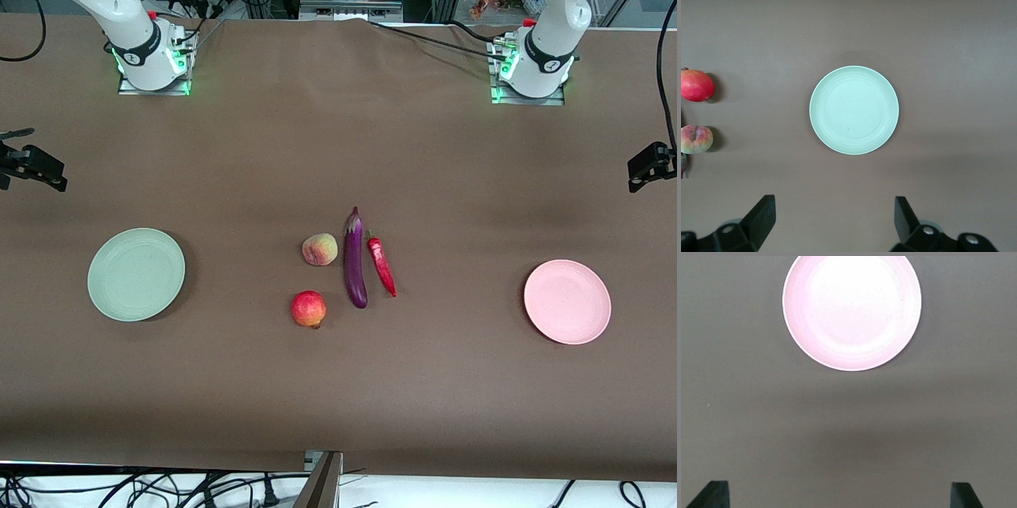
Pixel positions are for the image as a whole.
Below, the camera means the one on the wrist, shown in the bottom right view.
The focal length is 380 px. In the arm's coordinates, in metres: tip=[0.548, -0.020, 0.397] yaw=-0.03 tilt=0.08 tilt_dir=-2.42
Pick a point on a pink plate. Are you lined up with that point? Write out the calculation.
Pink plate: at (851, 301)
Spot straight below the gripper: (873, 353)
Error right in the image ≈ -0.031 m
Error up in the image ≈ 0.075 m
Image right, in the arm's axes = (cos(yaw), sin(yaw)) = (cos(-0.03), sin(-0.03)) = (1.000, -0.030)
Image up, in the arm's axes = (-sin(yaw), cos(yaw)) = (0.030, 1.000)
Move = error right × image right + error up × image up = -0.031 × (1.000, -0.030) + 0.075 × (0.030, 1.000) = (-0.029, 0.076) m
Target = tip + move = (0.548, -0.020) + (-0.029, 0.076) = (0.519, 0.056) m
Distance to move = √((-0.029)² + 0.076²) = 0.081 m
Lined up (within 0.02 m)? 0.081 ≥ 0.02, so no
